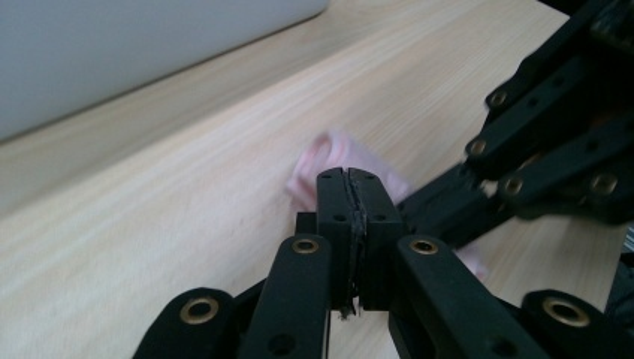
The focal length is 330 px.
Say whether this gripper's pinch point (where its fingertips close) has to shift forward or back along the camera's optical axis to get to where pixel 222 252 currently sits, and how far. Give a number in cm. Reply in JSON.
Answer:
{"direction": "forward", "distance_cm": 3.1}

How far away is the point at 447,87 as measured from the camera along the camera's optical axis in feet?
0.81

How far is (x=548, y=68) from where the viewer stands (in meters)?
0.12

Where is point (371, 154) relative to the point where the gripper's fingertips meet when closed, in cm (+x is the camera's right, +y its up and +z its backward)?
(2.2, 2.2, -7.5)

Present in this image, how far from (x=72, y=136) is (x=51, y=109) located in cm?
1.5

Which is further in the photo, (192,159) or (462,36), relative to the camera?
(462,36)

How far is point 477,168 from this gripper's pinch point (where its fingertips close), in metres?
0.05

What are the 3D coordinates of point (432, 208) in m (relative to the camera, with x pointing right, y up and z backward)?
(0.042, -0.011, -0.119)

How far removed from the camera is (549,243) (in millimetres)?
177

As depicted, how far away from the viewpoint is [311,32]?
258mm

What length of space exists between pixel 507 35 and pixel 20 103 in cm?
37.8

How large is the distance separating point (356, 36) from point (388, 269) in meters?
0.24

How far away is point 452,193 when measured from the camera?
120 mm

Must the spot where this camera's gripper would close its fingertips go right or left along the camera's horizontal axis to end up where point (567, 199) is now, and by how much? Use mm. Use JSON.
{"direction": "right", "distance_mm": 69}

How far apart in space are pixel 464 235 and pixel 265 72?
16.4 centimetres

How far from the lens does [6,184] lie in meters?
0.14

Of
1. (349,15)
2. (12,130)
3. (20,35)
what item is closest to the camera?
(20,35)

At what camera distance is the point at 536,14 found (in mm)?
354

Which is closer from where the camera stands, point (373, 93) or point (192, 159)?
point (192, 159)

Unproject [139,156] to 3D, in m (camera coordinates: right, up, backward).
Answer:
(-0.091, 0.012, -0.165)

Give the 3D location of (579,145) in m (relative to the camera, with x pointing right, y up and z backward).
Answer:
(0.081, 0.010, -0.099)

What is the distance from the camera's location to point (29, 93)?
0.485ft

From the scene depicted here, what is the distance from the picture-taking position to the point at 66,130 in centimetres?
16.6

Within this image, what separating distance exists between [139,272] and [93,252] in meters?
0.02

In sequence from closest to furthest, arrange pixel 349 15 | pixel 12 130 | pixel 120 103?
pixel 12 130
pixel 120 103
pixel 349 15
